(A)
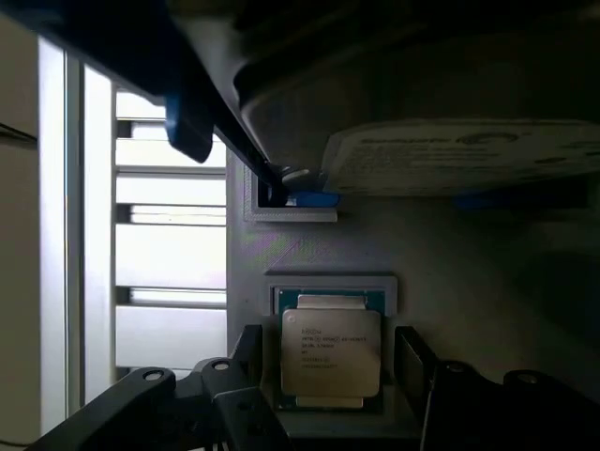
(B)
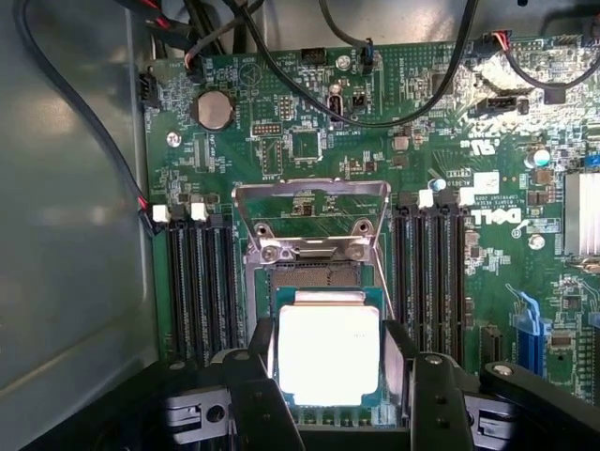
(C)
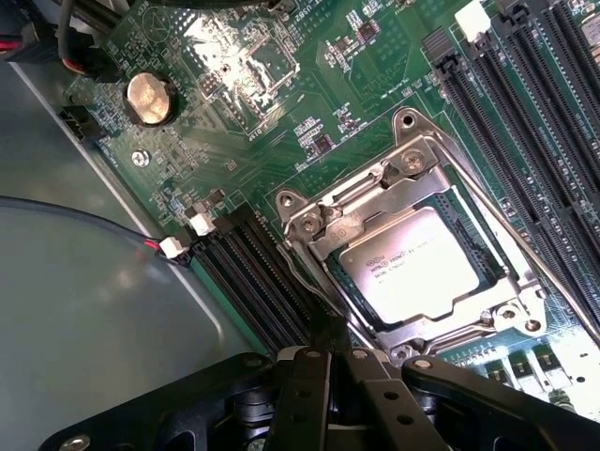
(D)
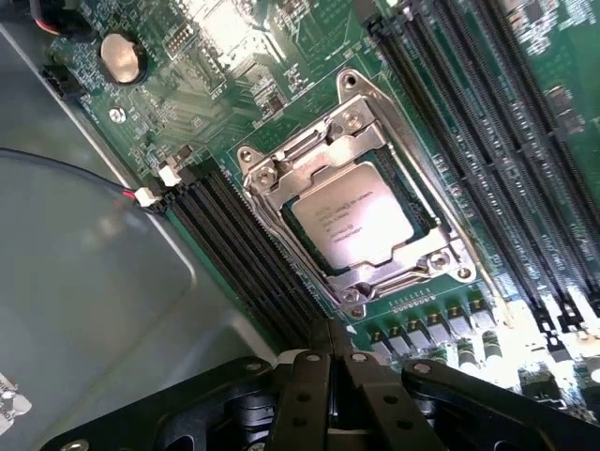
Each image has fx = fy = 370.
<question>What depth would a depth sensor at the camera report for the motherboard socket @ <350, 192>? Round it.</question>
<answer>15 centimeters</answer>
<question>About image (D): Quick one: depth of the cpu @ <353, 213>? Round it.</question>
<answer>16 centimeters</answer>
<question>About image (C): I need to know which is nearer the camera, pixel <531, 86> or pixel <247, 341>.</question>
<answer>pixel <531, 86></answer>
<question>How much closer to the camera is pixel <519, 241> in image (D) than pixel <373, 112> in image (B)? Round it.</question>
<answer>5 centimeters</answer>
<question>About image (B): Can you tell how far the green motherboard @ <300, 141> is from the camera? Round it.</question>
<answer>20 centimeters</answer>
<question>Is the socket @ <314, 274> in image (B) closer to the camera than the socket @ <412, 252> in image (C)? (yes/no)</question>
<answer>no</answer>
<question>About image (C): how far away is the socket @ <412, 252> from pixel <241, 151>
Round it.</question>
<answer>8 centimeters</answer>
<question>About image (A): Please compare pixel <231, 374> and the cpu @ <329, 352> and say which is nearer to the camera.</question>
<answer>pixel <231, 374></answer>
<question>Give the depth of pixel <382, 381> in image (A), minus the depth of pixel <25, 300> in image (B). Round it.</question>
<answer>4 centimeters</answer>
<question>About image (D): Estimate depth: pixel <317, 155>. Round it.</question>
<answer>15 centimeters</answer>
